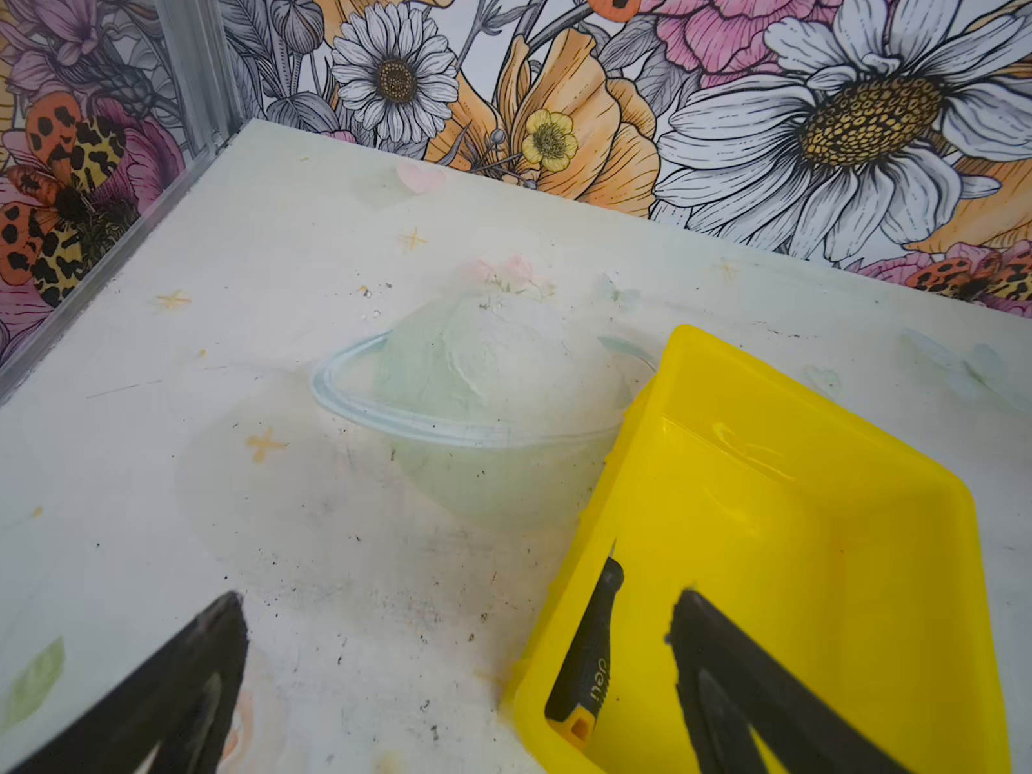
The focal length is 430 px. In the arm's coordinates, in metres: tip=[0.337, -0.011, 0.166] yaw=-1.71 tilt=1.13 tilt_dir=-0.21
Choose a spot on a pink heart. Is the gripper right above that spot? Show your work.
Pink heart: at (422, 178)
Going straight down, the gripper lands at: (411, 689)
Offset right in the picture: about -0.017 m (as if seen from straight overhead; perspective puts the point's pixel right of the landing spot)
Offset up in the picture: about 0.418 m
Picture right, in the arm's axes = (cos(yaw), sin(yaw)) = (cos(-1.71), sin(-1.71)) = (-0.139, -0.990)
Picture up, in the arm's axes = (-sin(yaw), cos(yaw)) = (0.990, -0.139)
Move = offset right * picture right + offset up * picture up = -0.017 * (-0.139, -0.990) + 0.418 * (0.990, -0.139) = (0.416, -0.041) m
Goal = tip + move = (0.337, -0.011) + (0.416, -0.041) = (0.753, -0.052) m
Length of the move = sqrt(0.416^2 + (-0.041)^2) = 0.418 m
Lined up (within 0.02 m)? 0.418 >= 0.02, so no
